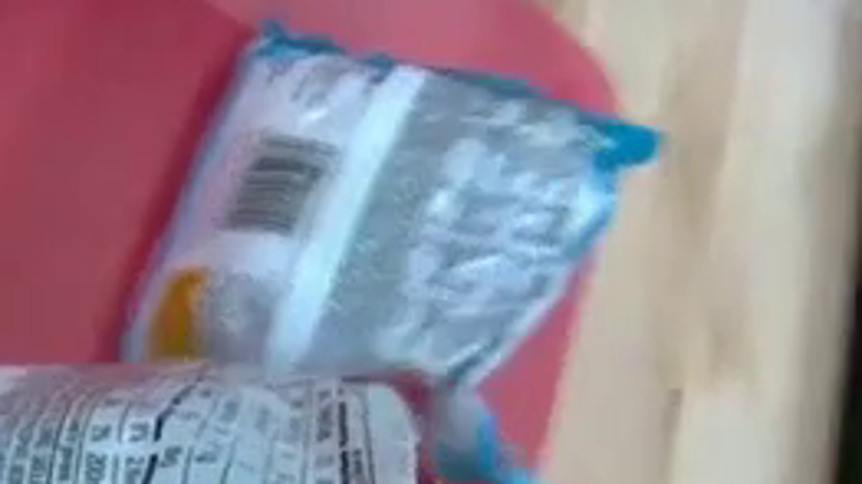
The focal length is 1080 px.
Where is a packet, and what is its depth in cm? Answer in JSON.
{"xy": [403, 186], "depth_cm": 26.1}
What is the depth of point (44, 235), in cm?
27.5
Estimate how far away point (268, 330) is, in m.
0.25
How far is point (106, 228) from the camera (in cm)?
28.5
